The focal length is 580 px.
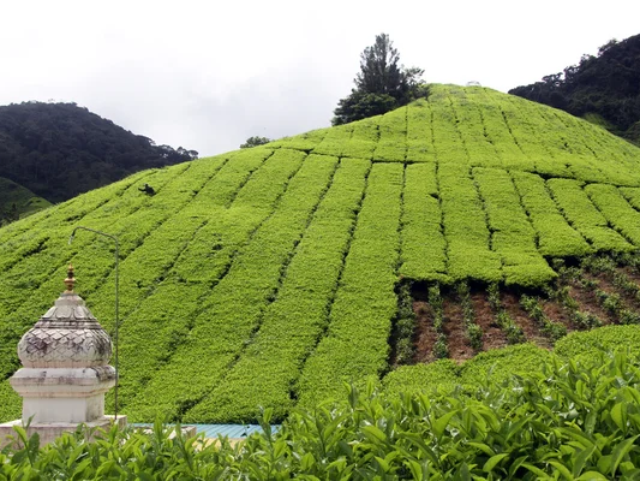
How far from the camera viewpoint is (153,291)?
46.9 feet

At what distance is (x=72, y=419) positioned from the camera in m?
6.40

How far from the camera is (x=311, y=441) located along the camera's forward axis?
10.1ft

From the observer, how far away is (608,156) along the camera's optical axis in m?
27.6

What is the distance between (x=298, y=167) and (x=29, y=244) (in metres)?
9.80

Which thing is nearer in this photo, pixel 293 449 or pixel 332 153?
pixel 293 449

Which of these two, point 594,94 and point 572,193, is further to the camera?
point 594,94

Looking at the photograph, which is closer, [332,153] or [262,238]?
[262,238]

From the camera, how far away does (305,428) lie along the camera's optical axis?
10.9 feet

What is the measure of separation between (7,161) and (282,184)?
1941 inches

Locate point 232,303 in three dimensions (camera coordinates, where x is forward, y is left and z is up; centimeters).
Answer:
(1357, 203, -146)

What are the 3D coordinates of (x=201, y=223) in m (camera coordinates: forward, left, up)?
(17.62, 3.58, 0.52)

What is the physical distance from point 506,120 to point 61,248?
23.7 m

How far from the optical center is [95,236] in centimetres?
1738

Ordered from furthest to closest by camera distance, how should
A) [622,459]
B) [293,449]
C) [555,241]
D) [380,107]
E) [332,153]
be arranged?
[380,107] > [332,153] > [555,241] > [293,449] > [622,459]

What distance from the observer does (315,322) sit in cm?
1275

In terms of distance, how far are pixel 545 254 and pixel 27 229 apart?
16278 millimetres

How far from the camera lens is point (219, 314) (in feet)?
43.3

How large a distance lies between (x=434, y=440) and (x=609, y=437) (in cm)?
79

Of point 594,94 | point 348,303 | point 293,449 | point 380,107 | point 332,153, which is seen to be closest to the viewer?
point 293,449

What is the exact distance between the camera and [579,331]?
11719 millimetres

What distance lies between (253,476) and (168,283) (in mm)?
12214

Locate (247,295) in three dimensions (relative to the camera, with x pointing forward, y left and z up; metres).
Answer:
(13.85, 1.71, -1.29)
